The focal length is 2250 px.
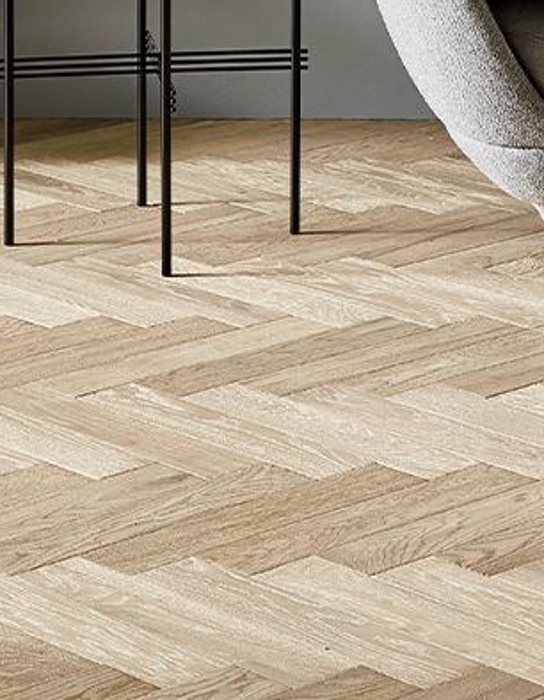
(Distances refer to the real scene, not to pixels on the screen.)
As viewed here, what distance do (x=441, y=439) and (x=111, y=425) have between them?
406 mm

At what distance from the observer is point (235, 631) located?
2.20m

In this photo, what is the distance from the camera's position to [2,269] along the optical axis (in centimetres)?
344

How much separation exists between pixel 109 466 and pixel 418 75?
886 millimetres

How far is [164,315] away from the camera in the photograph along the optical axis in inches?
126

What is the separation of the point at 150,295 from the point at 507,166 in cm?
57

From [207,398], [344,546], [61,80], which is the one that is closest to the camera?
[344,546]

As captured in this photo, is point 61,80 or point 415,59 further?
point 61,80

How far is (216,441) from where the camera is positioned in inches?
107

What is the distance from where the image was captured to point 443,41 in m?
3.09

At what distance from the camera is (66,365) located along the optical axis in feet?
9.83

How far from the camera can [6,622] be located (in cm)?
222

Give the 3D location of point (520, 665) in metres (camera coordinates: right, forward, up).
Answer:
(0.24, 2.12, -0.30)

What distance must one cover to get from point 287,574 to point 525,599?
0.83ft

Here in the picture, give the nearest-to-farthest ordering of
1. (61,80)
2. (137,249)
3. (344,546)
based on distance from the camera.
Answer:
(344,546) < (137,249) < (61,80)

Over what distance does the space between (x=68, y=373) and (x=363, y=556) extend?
72 cm

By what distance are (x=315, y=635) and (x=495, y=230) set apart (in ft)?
5.14

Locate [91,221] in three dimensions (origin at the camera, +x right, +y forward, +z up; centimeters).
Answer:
(-29, 372, 21)

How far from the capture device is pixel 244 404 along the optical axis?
9.32 feet

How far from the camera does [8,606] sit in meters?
2.26

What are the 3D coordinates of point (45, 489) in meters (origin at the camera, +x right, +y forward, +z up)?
(-0.26, 2.56, -0.16)

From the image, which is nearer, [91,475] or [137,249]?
[91,475]
